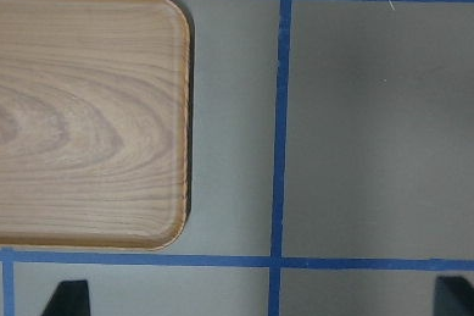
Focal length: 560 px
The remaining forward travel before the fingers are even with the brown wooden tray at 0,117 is 33 cm.
